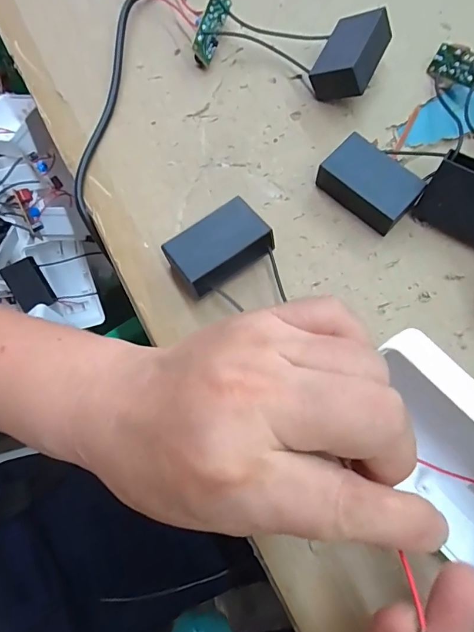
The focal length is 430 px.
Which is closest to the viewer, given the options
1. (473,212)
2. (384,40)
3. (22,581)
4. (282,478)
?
(282,478)

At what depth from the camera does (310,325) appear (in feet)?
0.463

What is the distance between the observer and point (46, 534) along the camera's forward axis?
33.5cm

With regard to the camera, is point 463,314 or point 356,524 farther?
point 463,314

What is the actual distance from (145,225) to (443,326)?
0.163 meters

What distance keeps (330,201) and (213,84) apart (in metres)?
0.105

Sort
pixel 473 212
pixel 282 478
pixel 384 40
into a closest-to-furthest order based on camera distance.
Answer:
pixel 282 478 → pixel 473 212 → pixel 384 40

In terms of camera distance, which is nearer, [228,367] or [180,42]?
[228,367]

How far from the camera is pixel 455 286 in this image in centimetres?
21.6

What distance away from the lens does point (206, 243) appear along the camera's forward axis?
0.206 metres

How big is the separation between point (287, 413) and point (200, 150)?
0.595ft

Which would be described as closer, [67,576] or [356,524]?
[356,524]

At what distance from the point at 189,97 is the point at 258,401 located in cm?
21.3

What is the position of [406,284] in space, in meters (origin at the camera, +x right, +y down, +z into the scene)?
(0.087, -0.016, 0.217)

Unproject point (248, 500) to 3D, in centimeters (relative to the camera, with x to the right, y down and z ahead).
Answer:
(0.3, 4.8, 11.1)

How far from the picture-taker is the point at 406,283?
0.714 ft

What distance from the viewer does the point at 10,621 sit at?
1.002 feet

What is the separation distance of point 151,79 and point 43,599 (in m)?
0.372

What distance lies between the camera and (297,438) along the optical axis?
0.116 m

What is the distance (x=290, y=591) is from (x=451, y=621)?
6.4 cm

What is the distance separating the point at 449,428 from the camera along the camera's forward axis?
163mm

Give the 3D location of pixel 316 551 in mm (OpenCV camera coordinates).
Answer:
(34, 102, 182)

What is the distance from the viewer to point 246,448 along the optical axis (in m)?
0.112
